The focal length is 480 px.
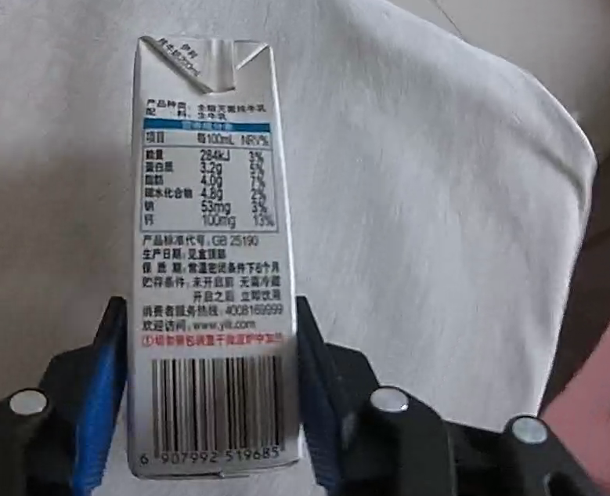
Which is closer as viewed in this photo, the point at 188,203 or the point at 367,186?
the point at 188,203

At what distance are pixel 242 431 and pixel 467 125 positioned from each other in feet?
0.599

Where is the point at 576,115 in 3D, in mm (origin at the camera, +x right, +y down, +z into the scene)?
(629, -268, 937)

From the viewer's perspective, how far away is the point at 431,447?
73 millimetres

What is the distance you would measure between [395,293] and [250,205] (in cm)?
10.0

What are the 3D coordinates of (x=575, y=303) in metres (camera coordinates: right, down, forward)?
(0.299, 0.068, 0.467)

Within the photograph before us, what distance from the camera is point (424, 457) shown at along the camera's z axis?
0.233ft

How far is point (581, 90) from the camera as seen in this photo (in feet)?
3.174

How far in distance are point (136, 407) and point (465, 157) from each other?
18.3 centimetres

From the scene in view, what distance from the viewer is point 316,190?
193mm

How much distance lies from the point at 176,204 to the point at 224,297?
0.024 metres

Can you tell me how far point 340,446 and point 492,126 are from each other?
19.7 cm

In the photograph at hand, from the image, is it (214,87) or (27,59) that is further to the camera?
(27,59)

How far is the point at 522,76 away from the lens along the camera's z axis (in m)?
0.241

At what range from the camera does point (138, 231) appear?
103 millimetres

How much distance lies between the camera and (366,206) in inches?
7.79

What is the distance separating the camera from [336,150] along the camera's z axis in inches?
7.83

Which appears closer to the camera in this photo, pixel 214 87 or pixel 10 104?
pixel 214 87

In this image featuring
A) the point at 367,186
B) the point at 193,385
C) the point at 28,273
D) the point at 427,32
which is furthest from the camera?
the point at 427,32

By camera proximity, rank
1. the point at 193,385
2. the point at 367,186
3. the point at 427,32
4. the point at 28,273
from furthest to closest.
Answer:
the point at 427,32 → the point at 367,186 → the point at 28,273 → the point at 193,385

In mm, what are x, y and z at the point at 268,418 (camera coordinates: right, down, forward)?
(-7, 38, 101)

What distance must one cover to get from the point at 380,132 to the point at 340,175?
0.030 metres

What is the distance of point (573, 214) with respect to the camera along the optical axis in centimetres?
23.8
